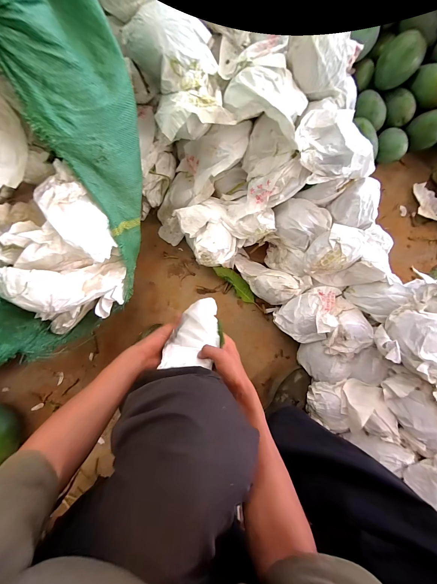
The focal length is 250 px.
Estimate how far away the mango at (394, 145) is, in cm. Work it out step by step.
Edge pixels: (391, 127), (391, 163)
Actual span: about 11.0 cm
Span in the image = 163 - 127 = 36 px
Depth = focal length * actual span / span in the image = 250 * 11.0 / 36 = 76.4 cm
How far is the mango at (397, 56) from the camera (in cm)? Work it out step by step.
Edge pixels: (422, 35), (373, 85)
Actual span: about 20.3 cm
Span in the image = sqrt((422 - 373)^2 + (85 - 35)^2) = 70 px
Depth = focal length * actual span / span in the image = 250 * 20.3 / 70 = 72.5 cm
